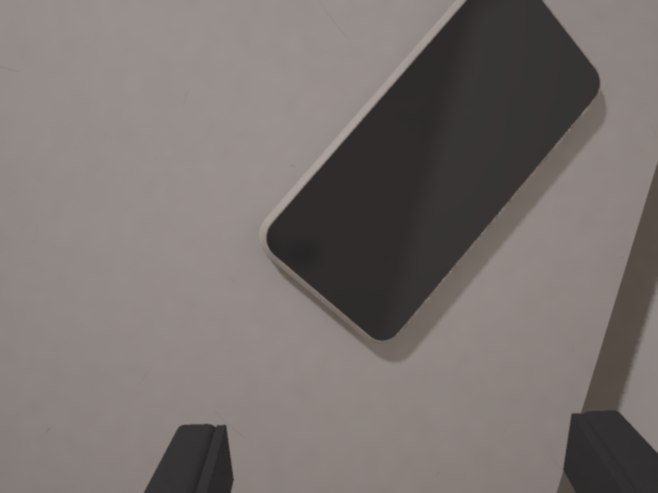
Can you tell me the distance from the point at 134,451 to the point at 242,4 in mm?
179

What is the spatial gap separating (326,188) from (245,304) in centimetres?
5.7

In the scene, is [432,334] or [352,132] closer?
[352,132]

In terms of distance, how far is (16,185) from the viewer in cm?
18.3

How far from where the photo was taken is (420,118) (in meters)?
0.21

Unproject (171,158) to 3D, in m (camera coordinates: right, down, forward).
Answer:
(-0.059, -0.033, 0.194)

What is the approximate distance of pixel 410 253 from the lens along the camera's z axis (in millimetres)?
216

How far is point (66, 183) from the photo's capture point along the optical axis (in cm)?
18.6

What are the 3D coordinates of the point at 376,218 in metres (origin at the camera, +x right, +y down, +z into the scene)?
(0.019, -0.011, 0.210)

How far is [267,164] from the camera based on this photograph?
20.4 cm

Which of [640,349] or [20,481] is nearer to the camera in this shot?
[20,481]

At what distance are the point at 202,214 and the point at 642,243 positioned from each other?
27.1 centimetres

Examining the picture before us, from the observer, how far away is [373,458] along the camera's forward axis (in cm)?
23.4

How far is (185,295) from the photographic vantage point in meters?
0.20

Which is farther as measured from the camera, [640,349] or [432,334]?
[640,349]

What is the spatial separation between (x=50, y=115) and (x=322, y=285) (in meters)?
0.12

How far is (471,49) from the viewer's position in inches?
8.27
